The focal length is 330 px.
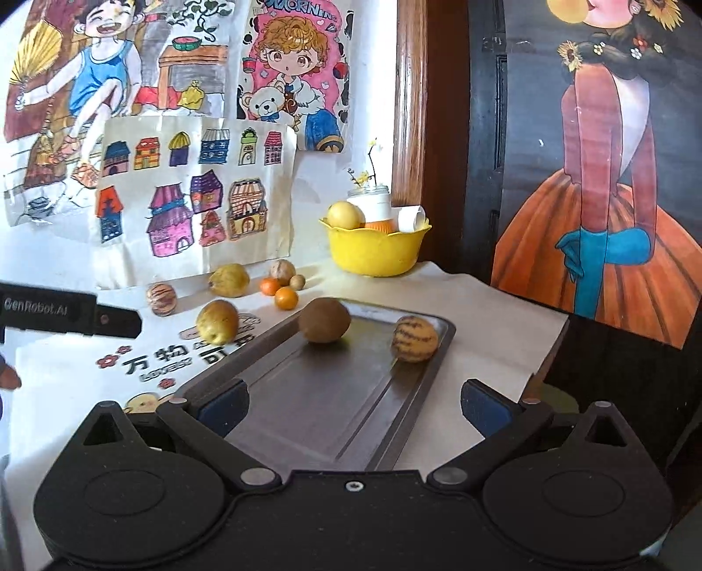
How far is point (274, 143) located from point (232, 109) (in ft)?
0.35

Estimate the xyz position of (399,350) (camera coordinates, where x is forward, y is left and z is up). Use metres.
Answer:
(0.340, -0.048, -0.049)

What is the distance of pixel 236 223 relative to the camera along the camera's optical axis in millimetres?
536

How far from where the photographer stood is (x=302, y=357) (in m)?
0.37

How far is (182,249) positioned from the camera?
0.48 meters

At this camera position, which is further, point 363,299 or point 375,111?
point 375,111

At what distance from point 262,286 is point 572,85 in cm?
83.8

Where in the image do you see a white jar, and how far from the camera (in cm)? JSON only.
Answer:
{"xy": [371, 202], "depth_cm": 57.5}

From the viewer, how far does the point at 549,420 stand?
2.93 inches

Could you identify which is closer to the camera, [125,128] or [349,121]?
[125,128]

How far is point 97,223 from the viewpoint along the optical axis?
1.196 ft

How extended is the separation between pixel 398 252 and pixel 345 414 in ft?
1.18

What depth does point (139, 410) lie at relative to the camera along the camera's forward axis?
0.26 meters

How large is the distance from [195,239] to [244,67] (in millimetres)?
316

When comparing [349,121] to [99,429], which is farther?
[349,121]

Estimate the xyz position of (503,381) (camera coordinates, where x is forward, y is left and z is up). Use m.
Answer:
(0.324, -0.161, -0.085)

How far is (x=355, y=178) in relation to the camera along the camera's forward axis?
0.65 metres

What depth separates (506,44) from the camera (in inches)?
22.84
